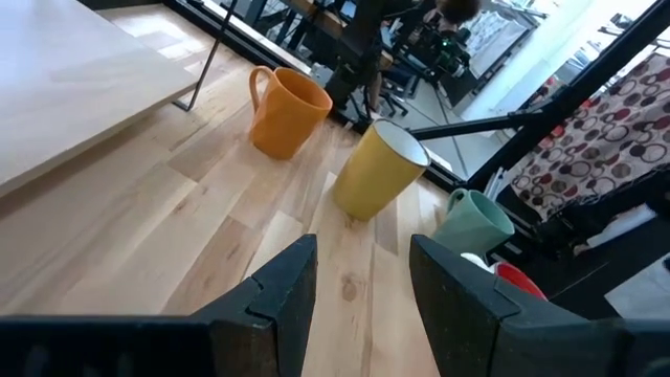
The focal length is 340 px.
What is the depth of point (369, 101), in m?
0.72
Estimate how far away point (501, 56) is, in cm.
428.0
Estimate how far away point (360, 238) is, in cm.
45.4
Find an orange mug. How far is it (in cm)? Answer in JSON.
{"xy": [291, 109], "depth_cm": 42.2}
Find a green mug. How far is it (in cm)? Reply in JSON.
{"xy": [475, 228], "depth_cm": 49.2}
